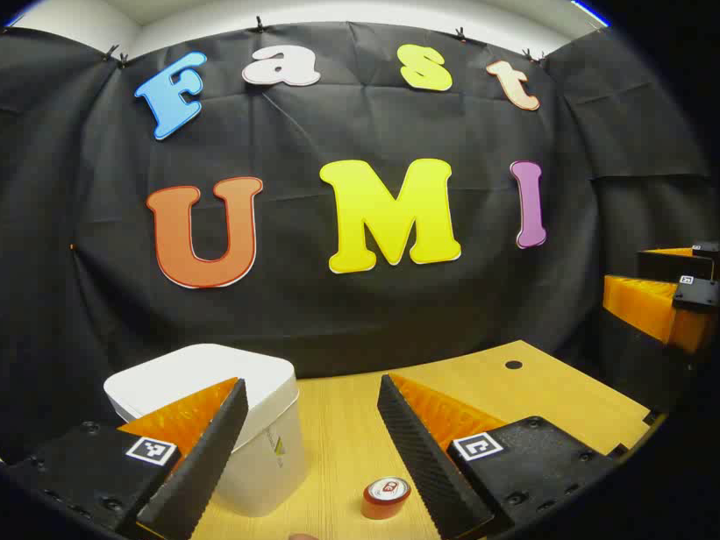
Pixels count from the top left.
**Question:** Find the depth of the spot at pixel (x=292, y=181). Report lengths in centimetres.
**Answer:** 62.5

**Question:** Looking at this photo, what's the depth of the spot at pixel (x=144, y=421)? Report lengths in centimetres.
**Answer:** 7.2

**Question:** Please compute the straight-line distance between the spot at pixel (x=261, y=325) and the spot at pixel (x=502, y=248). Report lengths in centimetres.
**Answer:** 70.1

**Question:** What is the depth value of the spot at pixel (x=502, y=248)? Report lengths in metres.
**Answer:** 0.753

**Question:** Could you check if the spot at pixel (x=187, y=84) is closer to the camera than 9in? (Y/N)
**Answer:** N

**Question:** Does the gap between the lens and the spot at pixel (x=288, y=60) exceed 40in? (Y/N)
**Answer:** N

